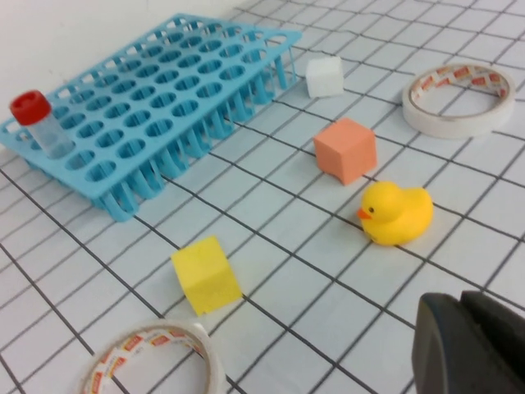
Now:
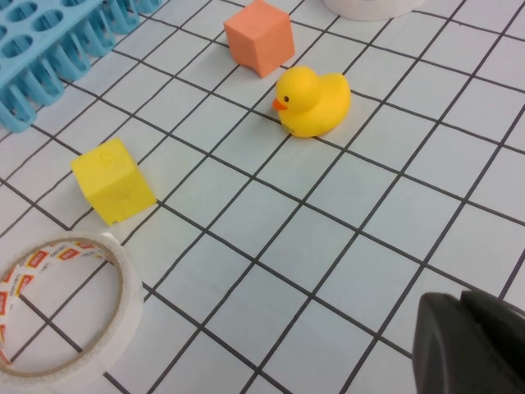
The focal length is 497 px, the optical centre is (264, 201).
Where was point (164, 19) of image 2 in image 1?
[256, 127]
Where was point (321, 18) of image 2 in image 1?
[402, 133]
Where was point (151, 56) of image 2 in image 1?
[243, 160]
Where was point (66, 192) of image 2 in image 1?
[160, 280]
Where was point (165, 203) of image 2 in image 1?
[250, 298]
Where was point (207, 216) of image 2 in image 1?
[290, 314]
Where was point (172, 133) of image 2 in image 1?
[259, 232]
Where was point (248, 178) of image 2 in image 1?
[330, 280]
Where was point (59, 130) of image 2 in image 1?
[158, 222]
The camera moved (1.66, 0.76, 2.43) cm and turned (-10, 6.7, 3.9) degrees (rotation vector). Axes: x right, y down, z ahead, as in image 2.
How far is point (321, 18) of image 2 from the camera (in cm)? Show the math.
Match in image 1: (402, 133)
Lens distortion: small
Corrected for the turn = (402, 133) rotated by (10, -6.7, -3.9) degrees = (337, 37)
Disparity in y = 37 - 18 = 19 px
Pixels from centre = 37 - 201 = -164 px
Depth = (focal length * move down - pixels from centre * move ahead) / disparity = (497 * 0.76 - (-164) * 2.43) / 19 = (377.72 - (-398.52)) / 19 = 776.24 / 19 = 40.9 cm
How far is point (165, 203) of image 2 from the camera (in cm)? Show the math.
Match in image 1: (250, 298)
Lens distortion: small
Corrected for the turn = (250, 298) rotated by (10, -6.7, -3.9) degrees = (196, 213)
Disparity in x = 196 - 165 = 31 px
Pixels from centre = 196 - 264 = -68 px
Depth = (focal length * move right - pixels from centre * move ahead) / disparity = (497 * 1.66 - (-68) * 2.43) / 31 = (825.02 - (-165.24)) / 31 = 990.26 / 31 = 31.9 cm
